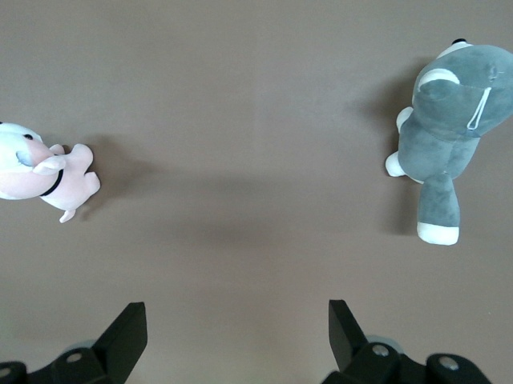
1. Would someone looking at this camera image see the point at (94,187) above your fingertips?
yes
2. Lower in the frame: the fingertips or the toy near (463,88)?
the fingertips
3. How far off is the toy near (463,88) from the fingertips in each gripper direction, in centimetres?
24.3 cm to the right, then 15.6 cm up, then 19.8 cm forward
